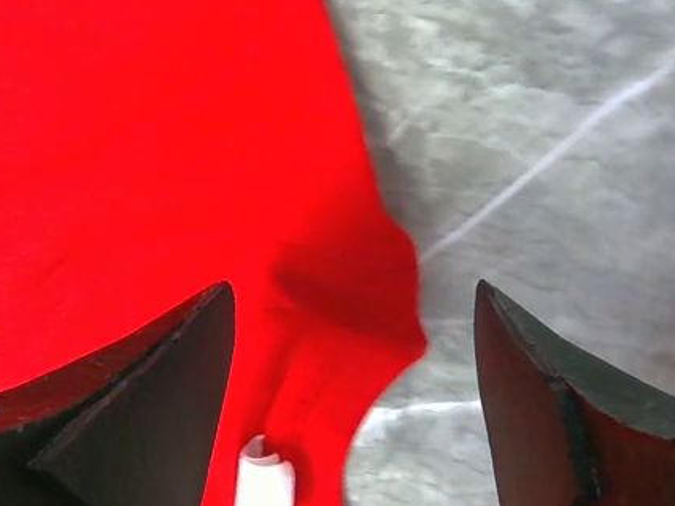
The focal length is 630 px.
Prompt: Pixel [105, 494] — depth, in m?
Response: 0.08

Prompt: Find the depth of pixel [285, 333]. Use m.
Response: 0.18

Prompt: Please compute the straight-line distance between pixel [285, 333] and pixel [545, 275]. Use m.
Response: 0.08

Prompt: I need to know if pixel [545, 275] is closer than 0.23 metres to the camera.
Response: Yes.

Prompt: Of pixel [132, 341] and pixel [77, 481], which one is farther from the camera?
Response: pixel [132, 341]

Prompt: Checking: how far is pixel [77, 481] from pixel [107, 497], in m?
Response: 0.01

